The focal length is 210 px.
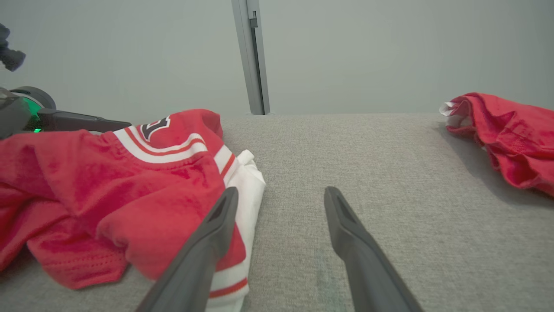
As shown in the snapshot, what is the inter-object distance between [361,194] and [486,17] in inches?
24.37

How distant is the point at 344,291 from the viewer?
10.8 cm

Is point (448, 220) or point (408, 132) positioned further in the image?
point (408, 132)

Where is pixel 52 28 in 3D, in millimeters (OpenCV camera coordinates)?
(-674, -434, 592)

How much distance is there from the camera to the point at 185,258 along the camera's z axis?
6.6 centimetres

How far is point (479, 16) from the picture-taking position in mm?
452

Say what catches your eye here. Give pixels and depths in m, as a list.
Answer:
- vertical post [251, 56]: 0.591 m
- garment [130, 182]: 0.115 m

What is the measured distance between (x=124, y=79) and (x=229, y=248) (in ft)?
2.650

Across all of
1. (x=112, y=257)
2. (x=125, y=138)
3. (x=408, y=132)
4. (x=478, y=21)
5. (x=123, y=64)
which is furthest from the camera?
(x=123, y=64)

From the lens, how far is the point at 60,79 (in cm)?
68.8

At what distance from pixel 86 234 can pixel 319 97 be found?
23.90 inches

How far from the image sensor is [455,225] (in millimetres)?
136

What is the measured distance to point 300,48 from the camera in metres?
0.554

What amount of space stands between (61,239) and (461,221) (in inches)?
9.69

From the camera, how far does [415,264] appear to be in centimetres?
11.7

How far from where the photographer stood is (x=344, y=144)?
0.750ft

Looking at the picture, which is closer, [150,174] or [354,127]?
[150,174]

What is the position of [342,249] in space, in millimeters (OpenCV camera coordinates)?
(24, 28, 80)
